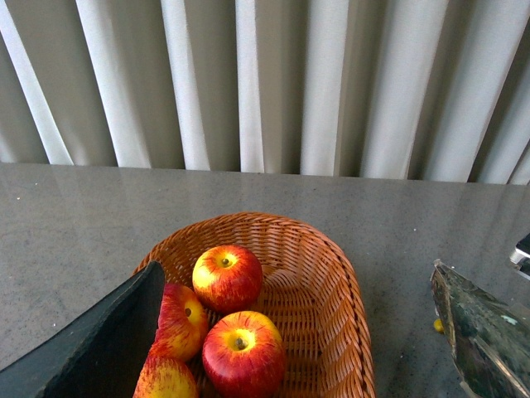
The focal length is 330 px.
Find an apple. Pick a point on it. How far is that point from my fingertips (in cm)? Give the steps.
Where the fingertips would meet: pixel (293, 273), depth ≈ 10.2 cm
Apple: pixel (243, 351), depth ≈ 25.9 cm
Forward = object depth - fingertip depth = 25.9 - 10.2 = 15.7 cm
Right of the fingertips ≈ -2.5 cm
Down from the fingertips ≈ 9.5 cm
Total distance = √(forward² + right² + down²) = √(15.7² + (-2.5)² + 9.5²) = 18.5 cm
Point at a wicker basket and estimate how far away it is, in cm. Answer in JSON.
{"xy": [310, 296], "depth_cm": 38.7}
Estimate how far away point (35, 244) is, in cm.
50.7
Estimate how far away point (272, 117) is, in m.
0.623
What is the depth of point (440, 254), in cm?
47.6
